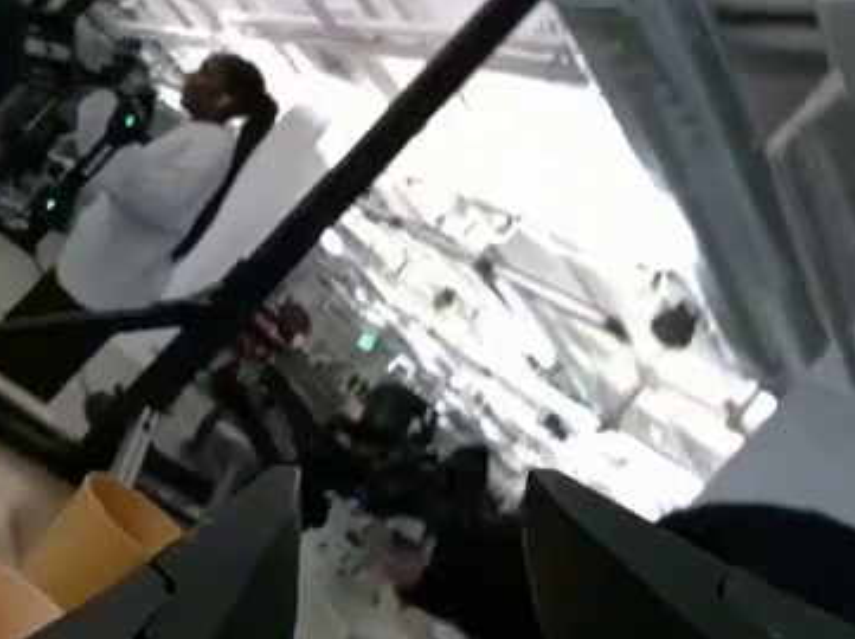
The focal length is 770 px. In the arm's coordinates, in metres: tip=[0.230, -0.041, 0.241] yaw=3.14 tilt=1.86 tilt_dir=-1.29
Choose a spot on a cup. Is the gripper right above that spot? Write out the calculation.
Cup: at (110, 531)
Spot straight below the gripper: below the picture
Error right in the picture ≈ -0.076 m
Error up in the picture ≈ 0.330 m
Picture right, in the arm's axes = (cos(yaw), sin(yaw)) = (cos(3.14), sin(3.14)) = (-1.000, 0.002)
Picture up, in the arm's axes = (-sin(yaw), cos(yaw)) = (-0.002, -1.000)
Move = error right × picture right + error up × picture up = -0.076 × (-1.000, 0.002) + 0.330 × (-0.002, -1.000) = (0.075, -0.330) m
Goal = tip + move = (0.230, -0.041) + (0.075, -0.330) = (0.305, -0.371) m
Distance to move = √(0.075² + (-0.330)²) = 0.338 m
Lined up (within 0.02 m)? 0.338 ≥ 0.02, so no
